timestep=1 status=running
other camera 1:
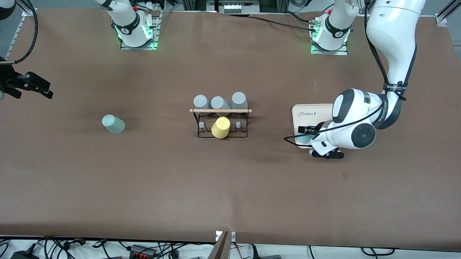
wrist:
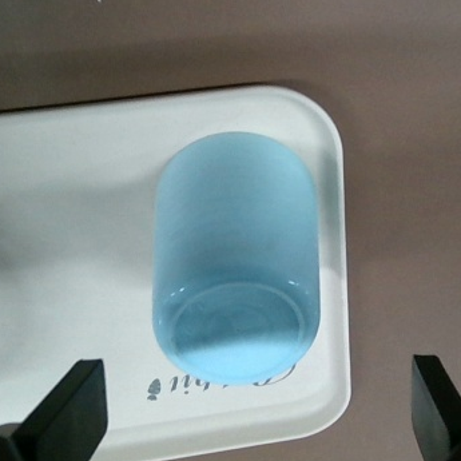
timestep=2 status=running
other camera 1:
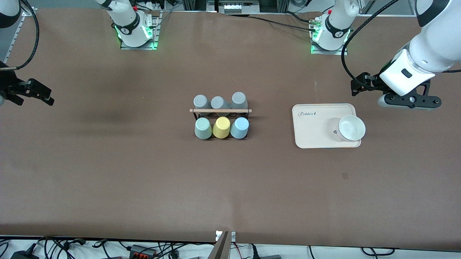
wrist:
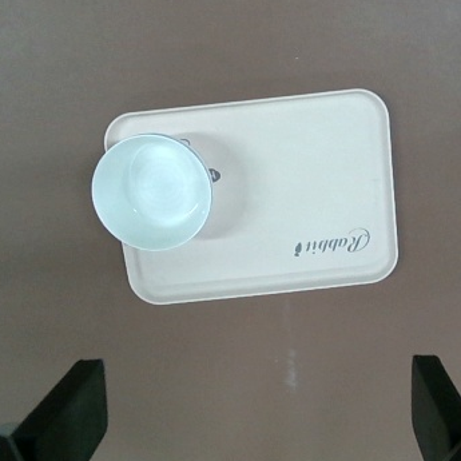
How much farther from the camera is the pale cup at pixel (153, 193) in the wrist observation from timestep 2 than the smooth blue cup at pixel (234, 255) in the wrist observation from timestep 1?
39.0 cm.
